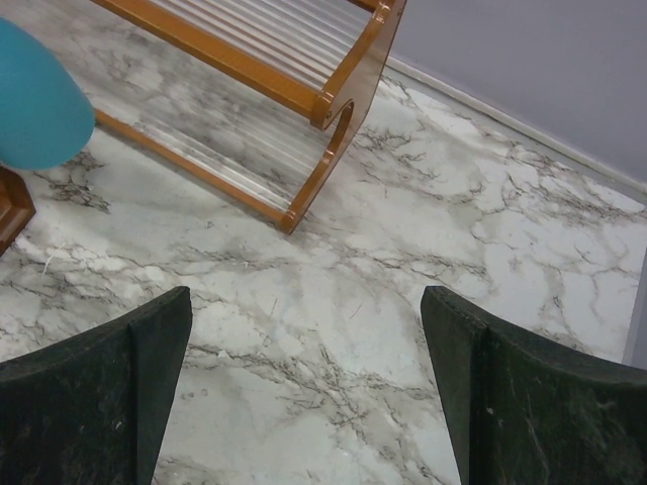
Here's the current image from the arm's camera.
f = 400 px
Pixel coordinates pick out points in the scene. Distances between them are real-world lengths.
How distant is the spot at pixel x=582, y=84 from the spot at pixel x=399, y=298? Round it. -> About 0.32m
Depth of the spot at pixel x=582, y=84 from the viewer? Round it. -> About 0.44m
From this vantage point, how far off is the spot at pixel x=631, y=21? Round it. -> About 0.38m
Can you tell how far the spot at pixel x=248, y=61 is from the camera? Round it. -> About 0.30m
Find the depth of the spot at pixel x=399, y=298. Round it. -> About 0.42m
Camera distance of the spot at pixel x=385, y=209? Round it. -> About 0.45m
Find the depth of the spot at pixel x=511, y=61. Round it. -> About 0.46m
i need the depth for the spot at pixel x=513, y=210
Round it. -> About 0.47m
